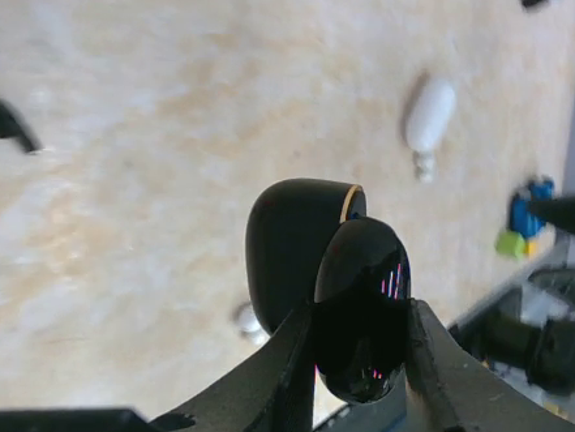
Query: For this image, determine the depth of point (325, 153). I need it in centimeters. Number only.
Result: 40.3
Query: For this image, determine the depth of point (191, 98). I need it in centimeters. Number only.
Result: 31.6
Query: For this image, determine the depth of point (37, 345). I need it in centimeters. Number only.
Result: 28.2
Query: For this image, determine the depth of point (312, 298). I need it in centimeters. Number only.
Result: 14.4
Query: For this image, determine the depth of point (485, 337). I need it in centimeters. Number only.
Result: 66.8
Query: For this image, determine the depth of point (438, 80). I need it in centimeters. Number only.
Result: 46.7
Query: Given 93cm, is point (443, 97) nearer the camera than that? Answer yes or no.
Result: Yes.
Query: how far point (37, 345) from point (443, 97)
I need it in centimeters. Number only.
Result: 34.8
